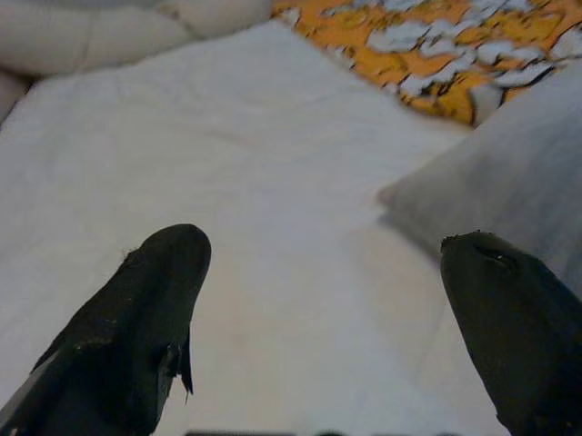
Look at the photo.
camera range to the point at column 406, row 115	57 cm
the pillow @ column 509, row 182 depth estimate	26 cm
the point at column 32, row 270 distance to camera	43 cm
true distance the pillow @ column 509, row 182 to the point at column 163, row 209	39 cm
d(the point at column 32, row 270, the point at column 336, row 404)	38 cm
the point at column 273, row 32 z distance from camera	95 cm
